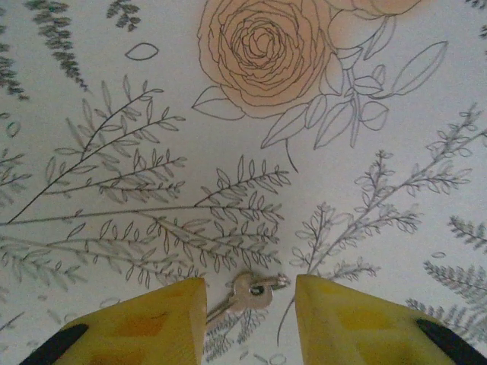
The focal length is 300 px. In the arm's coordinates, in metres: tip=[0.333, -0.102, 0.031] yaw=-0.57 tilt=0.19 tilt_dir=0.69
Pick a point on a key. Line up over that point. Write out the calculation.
Key: pixel (246, 296)
Spot straight below the gripper: (248, 264)
Offset right in the picture ≈ -0.001 m
Offset up in the picture ≈ -0.013 m
Picture right, in the arm's axes = (cos(yaw), sin(yaw)) = (cos(-0.57), sin(-0.57)) = (0.842, -0.540)
Picture up, in the arm's axes = (-sin(yaw), cos(yaw)) = (0.540, 0.842)
Move = offset right × picture right + offset up × picture up = -0.001 × (0.842, -0.540) + (-0.013) × (0.540, 0.842) = (-0.008, -0.010) m
Goal = tip + move = (0.333, -0.102) + (-0.008, -0.010) = (0.325, -0.112) m
Distance to move = √((-0.008)² + (-0.010)²) = 0.013 m
Lined up before moving (within 0.02 m)? 0.013 < 0.02, so yes
